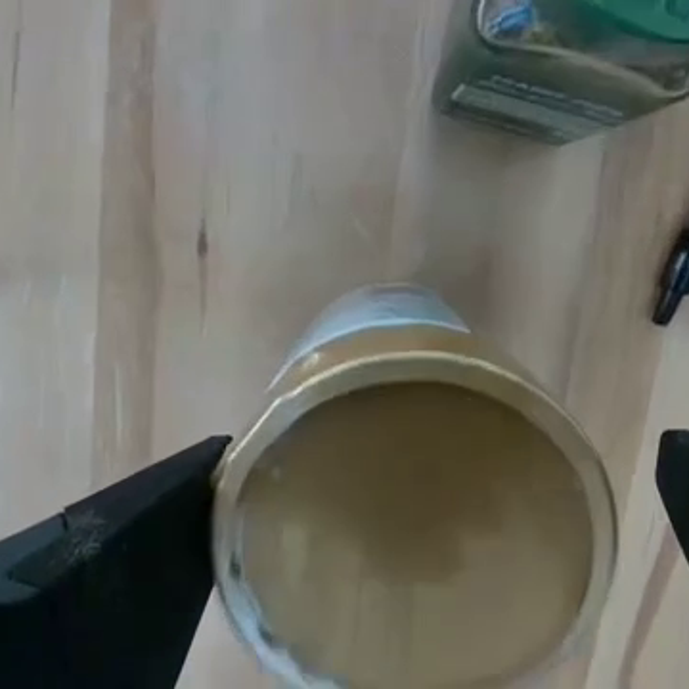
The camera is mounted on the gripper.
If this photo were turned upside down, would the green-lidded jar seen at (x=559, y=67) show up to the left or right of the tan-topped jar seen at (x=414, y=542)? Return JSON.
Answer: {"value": "left"}
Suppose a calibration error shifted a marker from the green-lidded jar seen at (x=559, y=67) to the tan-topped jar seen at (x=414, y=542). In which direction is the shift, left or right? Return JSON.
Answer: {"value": "left"}
